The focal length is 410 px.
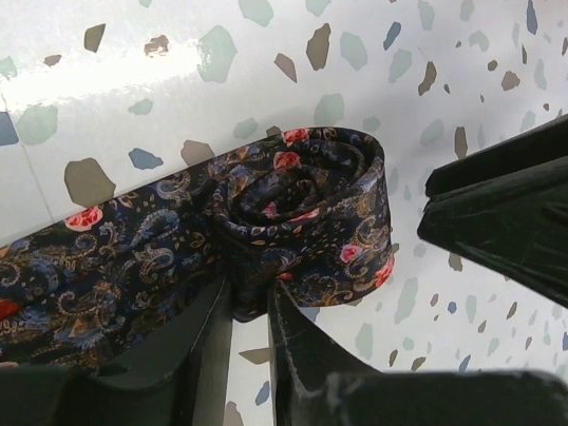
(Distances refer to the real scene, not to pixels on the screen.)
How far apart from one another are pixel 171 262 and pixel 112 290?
22mm

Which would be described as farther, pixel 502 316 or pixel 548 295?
pixel 502 316

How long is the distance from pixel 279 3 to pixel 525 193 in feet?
0.380

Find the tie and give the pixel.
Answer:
(328, 205)

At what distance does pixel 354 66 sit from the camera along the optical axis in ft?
0.629

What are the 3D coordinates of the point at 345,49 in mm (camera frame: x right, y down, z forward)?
(28, -74, 188)

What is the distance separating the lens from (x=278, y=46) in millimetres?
168

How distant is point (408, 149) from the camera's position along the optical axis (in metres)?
0.220

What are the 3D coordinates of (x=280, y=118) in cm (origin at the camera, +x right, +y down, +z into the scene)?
(-0.2, -4.0, 17.3)

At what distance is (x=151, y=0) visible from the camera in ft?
0.454

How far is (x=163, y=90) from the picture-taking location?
0.145 metres

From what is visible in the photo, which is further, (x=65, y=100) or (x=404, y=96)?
(x=404, y=96)

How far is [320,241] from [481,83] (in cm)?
18.2

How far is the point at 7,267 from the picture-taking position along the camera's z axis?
11.9 centimetres

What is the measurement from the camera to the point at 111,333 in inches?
5.17

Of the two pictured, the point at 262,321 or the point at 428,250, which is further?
the point at 428,250

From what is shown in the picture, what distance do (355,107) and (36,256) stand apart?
0.146m

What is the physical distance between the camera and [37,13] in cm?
12.1
